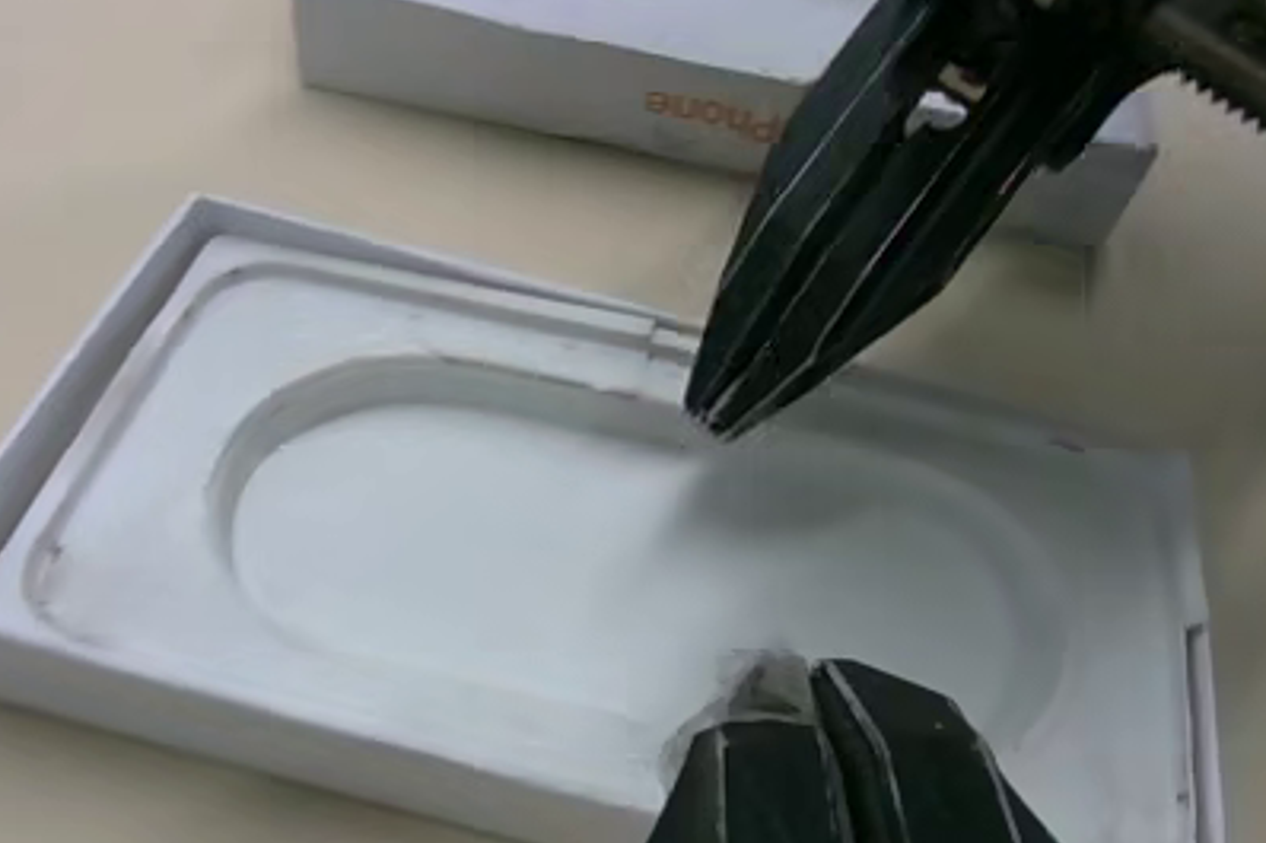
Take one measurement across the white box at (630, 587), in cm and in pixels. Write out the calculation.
True span ≈ 18.8 cm
Edges: (14, 427), (1218, 740)
Span in pixels = √((1218 - 14)² + (740 - 427)²) = 1244 px
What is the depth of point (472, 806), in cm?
17.8
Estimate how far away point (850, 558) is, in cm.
21.0
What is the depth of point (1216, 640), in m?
0.226
